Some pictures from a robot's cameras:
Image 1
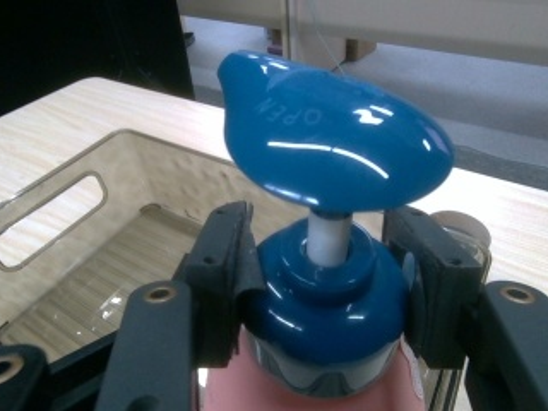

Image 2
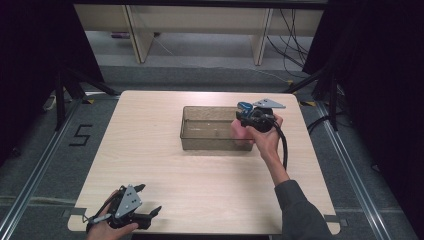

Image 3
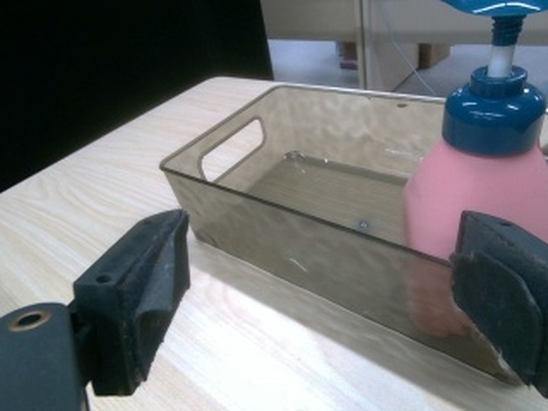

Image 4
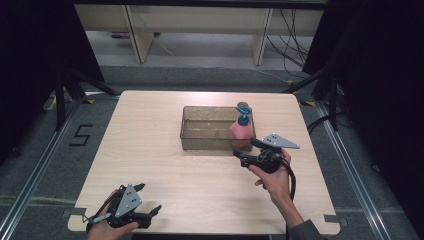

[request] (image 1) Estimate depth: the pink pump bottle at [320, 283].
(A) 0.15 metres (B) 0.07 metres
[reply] B
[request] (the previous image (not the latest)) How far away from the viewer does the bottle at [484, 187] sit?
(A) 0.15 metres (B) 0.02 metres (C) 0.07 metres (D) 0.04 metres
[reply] A
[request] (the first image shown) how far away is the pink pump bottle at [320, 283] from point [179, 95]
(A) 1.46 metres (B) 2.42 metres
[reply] A
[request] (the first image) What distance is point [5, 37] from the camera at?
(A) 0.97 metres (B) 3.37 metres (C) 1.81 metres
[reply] A
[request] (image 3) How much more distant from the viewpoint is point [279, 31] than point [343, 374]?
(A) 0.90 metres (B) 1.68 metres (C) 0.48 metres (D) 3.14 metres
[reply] B
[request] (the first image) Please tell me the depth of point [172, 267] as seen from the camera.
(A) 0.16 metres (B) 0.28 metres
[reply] B
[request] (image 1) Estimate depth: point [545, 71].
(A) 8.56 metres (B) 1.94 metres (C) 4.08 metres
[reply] B
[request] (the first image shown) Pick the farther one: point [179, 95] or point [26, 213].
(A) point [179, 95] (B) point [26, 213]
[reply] A
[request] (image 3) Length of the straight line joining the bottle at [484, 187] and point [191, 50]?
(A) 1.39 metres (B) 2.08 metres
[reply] A
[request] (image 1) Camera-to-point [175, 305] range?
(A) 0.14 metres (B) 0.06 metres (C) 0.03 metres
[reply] B
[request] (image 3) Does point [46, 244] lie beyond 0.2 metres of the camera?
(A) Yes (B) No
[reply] A
